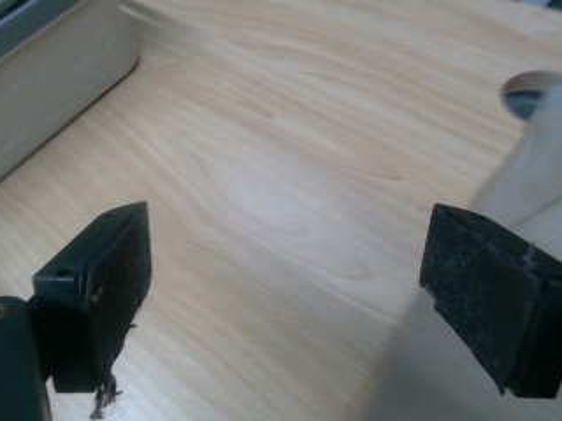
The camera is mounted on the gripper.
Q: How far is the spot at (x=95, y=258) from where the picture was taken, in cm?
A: 6.7
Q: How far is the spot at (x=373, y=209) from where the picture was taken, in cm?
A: 22.9
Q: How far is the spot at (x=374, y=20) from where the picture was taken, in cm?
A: 31.4
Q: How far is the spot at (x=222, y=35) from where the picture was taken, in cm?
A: 32.4
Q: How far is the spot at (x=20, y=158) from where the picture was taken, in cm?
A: 26.9
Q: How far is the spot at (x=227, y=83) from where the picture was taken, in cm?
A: 29.5
